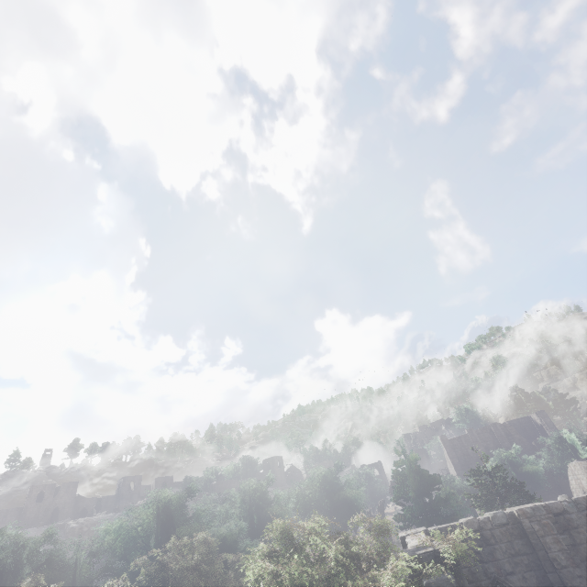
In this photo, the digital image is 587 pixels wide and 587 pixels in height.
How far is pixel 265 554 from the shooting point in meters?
9.08

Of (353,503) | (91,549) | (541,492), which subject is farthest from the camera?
(541,492)

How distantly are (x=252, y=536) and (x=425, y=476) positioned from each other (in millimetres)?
23838

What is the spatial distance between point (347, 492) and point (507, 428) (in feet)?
112

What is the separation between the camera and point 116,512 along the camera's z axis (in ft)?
261

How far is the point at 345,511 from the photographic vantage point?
3962 cm

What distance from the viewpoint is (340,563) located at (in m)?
8.76

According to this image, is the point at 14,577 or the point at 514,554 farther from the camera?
the point at 14,577

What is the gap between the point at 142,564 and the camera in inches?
761

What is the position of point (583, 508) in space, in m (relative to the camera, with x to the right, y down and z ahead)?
(11.95, 8.85, 12.08)

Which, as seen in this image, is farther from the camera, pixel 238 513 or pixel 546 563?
pixel 238 513

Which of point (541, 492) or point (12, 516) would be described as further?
point (12, 516)

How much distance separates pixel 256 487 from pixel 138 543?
1504cm

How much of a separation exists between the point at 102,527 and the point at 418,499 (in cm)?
3047

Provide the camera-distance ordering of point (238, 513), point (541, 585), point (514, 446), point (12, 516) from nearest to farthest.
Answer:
point (541, 585) → point (238, 513) → point (514, 446) → point (12, 516)

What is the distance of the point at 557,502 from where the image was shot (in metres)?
12.3

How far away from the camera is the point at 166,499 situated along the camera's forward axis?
1244 inches

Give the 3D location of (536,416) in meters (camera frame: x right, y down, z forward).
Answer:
(48.25, 24.54, 58.38)

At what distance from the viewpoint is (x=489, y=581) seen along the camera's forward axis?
38.1 ft

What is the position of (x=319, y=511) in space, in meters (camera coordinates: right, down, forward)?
(3.56, 29.66, 39.97)

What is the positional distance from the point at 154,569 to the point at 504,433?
59.0 m

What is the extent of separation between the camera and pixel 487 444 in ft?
175

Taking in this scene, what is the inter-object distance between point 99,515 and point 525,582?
318 feet
